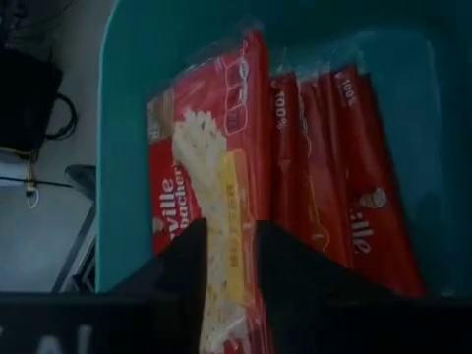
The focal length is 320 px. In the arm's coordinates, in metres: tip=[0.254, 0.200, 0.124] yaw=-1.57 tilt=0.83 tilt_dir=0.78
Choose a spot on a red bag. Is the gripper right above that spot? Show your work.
Red bag: pixel (329, 239)
Where the gripper would land: (340, 240)
Gap right in the image ≈ 0.015 m, ignoring height (the point only appears left of the landing spot because of the viewpoint)
Gap up in the image ≈ -0.001 m
Image right, in the arm's axes = (cos(yaw), sin(yaw)) = (cos(-1.57), sin(-1.57)) = (0.001, -1.000)
Image up, in the arm's axes = (-sin(yaw), cos(yaw)) = (1.000, 0.001)
Move = gap right × image right + gap up × image up = 0.015 × (0.001, -1.000) + (-0.001) × (1.000, 0.001) = (-0.001, -0.015) m
Target = tip + move = (0.254, 0.200) + (-0.001, -0.015) = (0.253, 0.185) m
Length of the move = √((-0.001)² + (-0.015)²) = 0.015 m
Lined up (within 0.02 m)? 0.015 < 0.02, so yes
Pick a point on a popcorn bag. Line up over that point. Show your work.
Popcorn bag: pixel (209, 121)
Where the gripper would land: (340, 240)
Gap right in the image ≈ -0.023 m
Gap up in the image ≈ 0.053 m
Image right, in the arm's axes = (cos(yaw), sin(yaw)) = (cos(-1.57), sin(-1.57)) = (0.001, -1.000)
Image up, in the arm's axes = (-sin(yaw), cos(yaw)) = (1.000, 0.001)
Move = gap right × image right + gap up × image up = -0.023 × (0.001, -1.000) + 0.053 × (1.000, 0.001) = (0.053, 0.023) m
Target = tip + move = (0.254, 0.200) + (0.053, 0.023) = (0.307, 0.223) m
Length of the move = √(0.053² + 0.023²) = 0.058 m
Already lined up (within 0.02 m)? 0.058 ≥ 0.02, so no
